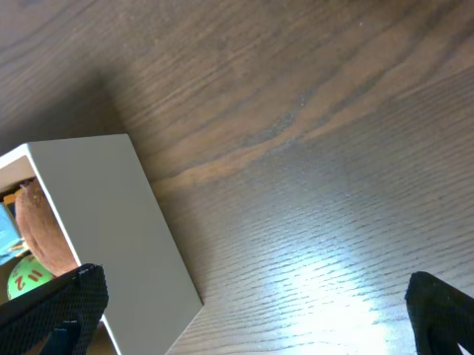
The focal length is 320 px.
**Lateral offset, tool tip to the brown plush at pixel x=38, y=226?**
6.4 in to the left.

**The brown plush at pixel x=38, y=226: still ahead of the fingertips after they advance 10 in in the direction they face?**
No.

